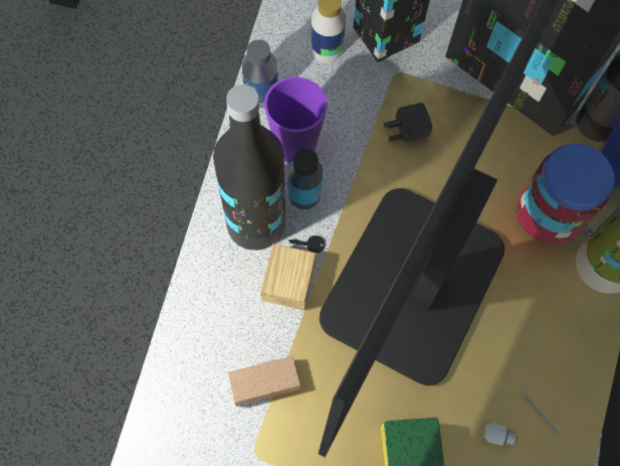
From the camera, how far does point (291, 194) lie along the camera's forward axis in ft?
3.30

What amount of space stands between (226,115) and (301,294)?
0.942 ft

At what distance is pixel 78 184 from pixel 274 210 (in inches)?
46.94

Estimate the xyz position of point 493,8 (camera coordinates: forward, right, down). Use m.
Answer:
(0.976, 0.225, -0.274)

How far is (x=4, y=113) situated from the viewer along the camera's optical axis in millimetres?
2050

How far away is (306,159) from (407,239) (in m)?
0.17

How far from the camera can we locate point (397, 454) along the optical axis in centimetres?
88.1

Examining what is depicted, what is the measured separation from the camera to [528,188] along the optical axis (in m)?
0.98

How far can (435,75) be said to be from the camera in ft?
3.64

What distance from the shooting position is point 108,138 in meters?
2.03

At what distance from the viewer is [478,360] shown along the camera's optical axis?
3.151 ft

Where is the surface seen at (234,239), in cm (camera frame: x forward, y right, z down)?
(99.8, -9.5, 0.8)

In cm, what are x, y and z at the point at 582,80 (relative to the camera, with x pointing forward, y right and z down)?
(95.6, 32.7, -18.3)

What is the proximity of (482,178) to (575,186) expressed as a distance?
0.23 m

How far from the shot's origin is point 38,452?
1737 mm

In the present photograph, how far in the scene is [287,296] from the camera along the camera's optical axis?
94.6 centimetres
